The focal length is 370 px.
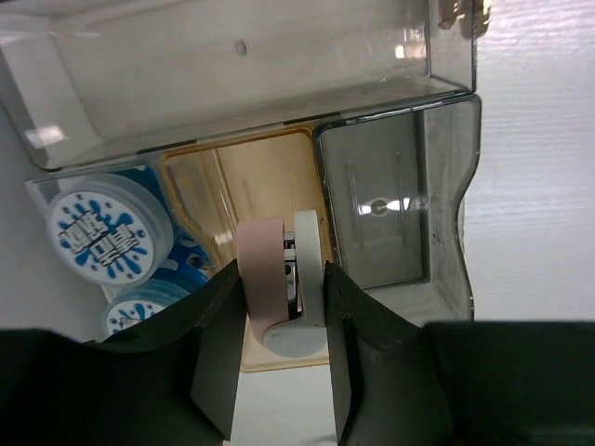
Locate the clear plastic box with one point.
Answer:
(446, 187)

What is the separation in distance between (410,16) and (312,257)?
0.161 metres

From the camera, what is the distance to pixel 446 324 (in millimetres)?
36

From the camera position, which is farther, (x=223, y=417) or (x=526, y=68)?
(x=526, y=68)

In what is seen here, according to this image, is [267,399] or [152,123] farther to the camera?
[267,399]

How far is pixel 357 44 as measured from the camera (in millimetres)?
213

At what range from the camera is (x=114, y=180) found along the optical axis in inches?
7.46

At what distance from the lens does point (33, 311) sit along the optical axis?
33.4 centimetres

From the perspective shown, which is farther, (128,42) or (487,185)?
(487,185)

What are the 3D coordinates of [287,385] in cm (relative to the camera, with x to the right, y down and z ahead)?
(-1.3, 15.7, 35.3)

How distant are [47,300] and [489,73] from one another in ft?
1.358

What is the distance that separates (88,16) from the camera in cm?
21.1

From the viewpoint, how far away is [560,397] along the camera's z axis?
0.098 feet

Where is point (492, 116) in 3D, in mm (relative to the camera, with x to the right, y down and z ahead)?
(121, -68, 229)

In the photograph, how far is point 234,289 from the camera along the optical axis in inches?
4.52

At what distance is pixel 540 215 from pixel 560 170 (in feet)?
0.112

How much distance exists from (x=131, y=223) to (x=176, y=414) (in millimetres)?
144

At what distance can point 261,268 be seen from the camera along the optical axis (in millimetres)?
130
